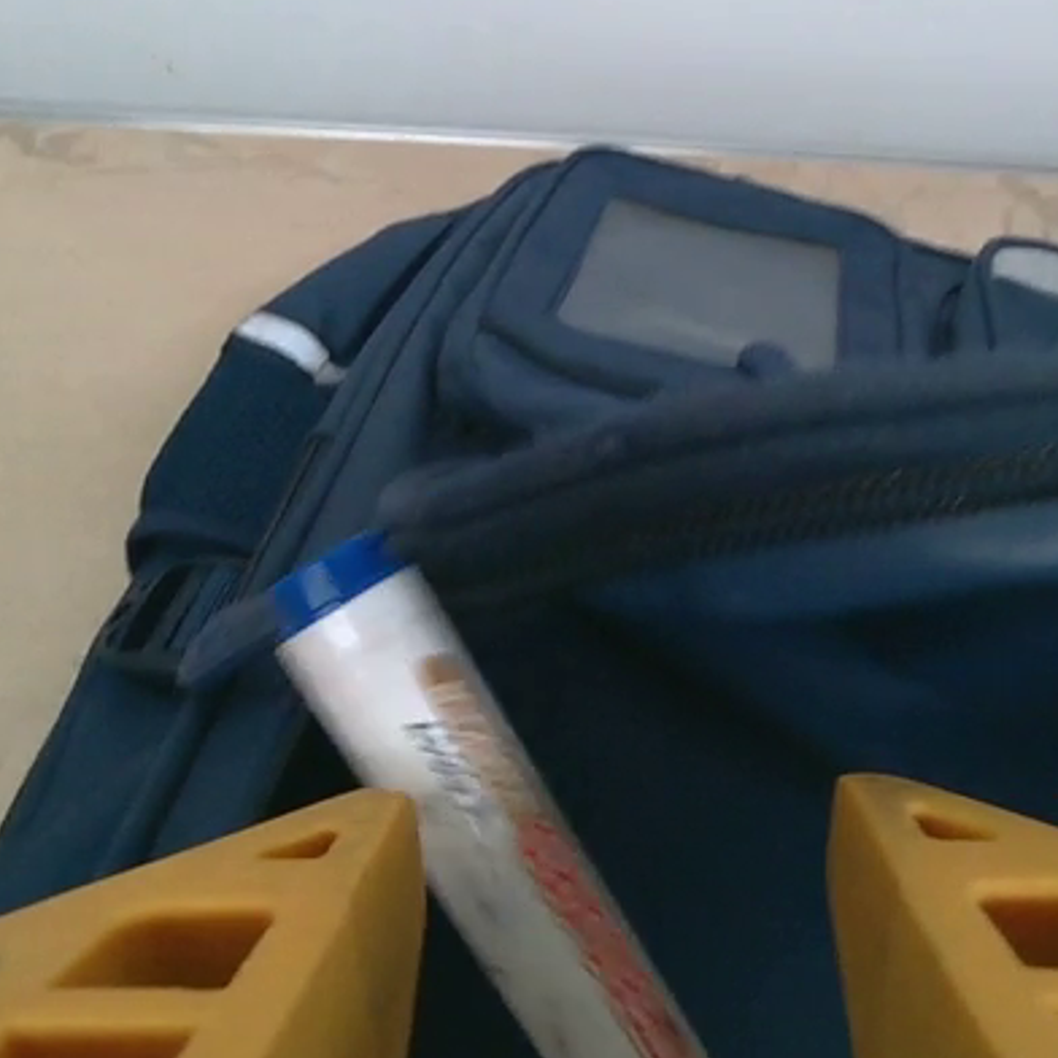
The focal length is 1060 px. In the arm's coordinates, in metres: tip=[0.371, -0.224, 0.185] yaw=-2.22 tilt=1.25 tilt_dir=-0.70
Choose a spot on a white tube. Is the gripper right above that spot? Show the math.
White tube: pixel (468, 778)
Going straight down, the gripper lands at: (597, 882)
Offset right in the picture ≈ -0.014 m
Offset up in the picture ≈ 0.006 m
Picture right, in the arm's axes = (cos(yaw), sin(yaw)) = (cos(-2.22), sin(-2.22)) = (-0.605, -0.797)
Picture up, in the arm's axes = (-sin(yaw), cos(yaw)) = (0.797, -0.605)
Move = offset right × picture right + offset up × picture up = -0.014 × (-0.605, -0.797) + 0.006 × (0.797, -0.605) = (0.013, 0.008) m
New position = tip + move = (0.371, -0.224) + (0.013, 0.008) = (0.384, -0.216) m
Distance to move = √(0.013² + 0.008²) = 0.015 m
Lined up (within 0.02 m)? 0.015 < 0.02, so yes
